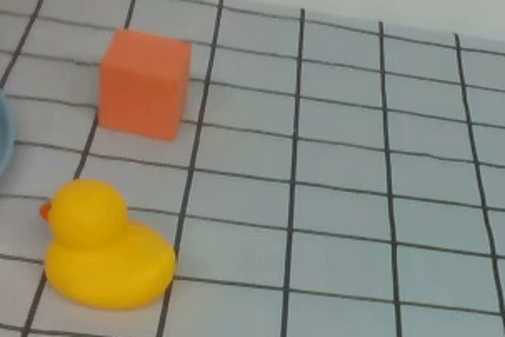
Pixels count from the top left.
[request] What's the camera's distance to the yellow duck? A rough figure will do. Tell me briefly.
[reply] The yellow duck lies at roughly 359mm from the camera.
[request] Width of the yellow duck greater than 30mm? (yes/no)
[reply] Yes.
